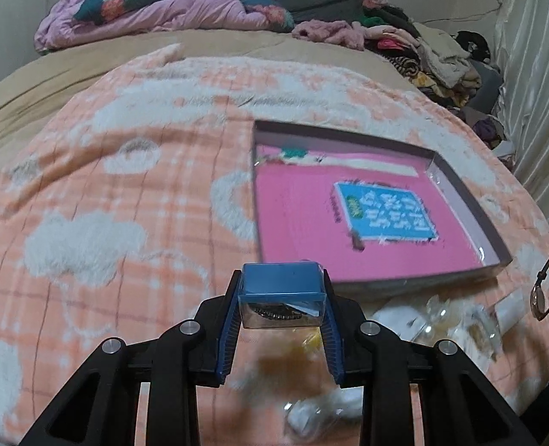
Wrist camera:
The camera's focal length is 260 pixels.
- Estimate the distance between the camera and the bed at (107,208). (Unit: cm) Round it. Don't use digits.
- twenty-three centimetres
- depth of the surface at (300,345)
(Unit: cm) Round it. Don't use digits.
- eighteen centimetres
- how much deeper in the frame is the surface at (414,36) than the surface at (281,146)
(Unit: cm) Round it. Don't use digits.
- ninety-six centimetres
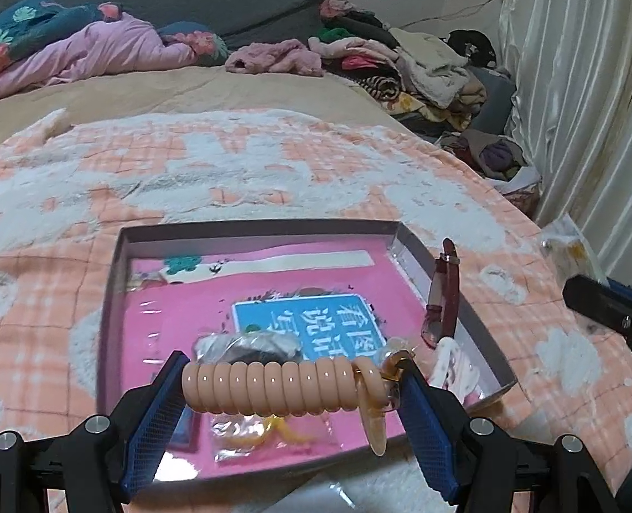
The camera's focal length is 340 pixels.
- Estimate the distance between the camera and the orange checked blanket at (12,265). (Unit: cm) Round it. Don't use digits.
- twenty-three centimetres
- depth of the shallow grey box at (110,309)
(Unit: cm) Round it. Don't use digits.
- twenty-one centimetres
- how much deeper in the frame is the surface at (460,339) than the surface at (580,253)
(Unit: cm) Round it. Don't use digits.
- sixteen centimetres
